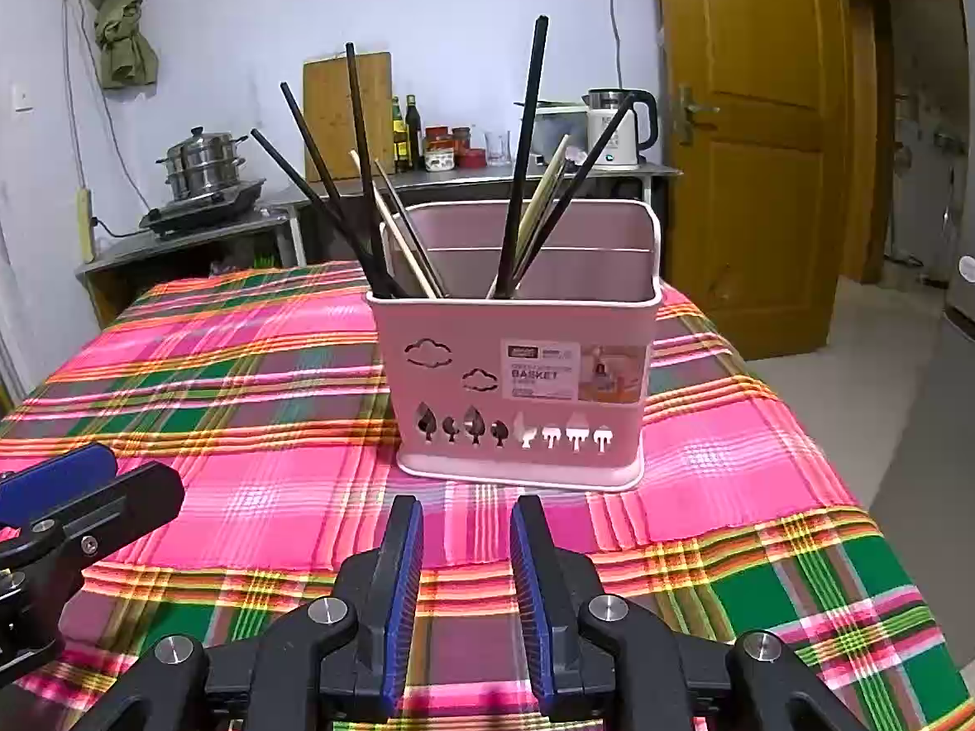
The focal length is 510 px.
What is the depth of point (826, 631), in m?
0.164
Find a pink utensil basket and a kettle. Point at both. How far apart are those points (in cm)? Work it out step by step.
Pink utensil basket: at (528, 391), depth ≈ 25.5 cm
Kettle: at (623, 148), depth ≈ 123.6 cm
Difference in the image plane ≈ 76.7 cm
Depth difference = 123.6 − 25.5 = 98.1 cm
Total distance = √(difference in the image plane² + depth difference²) = √(76.7² + 98.1²) = 124.5 cm
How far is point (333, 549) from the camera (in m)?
0.244
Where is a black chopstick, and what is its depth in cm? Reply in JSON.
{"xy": [504, 283], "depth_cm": 23.8}
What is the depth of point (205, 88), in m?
1.419
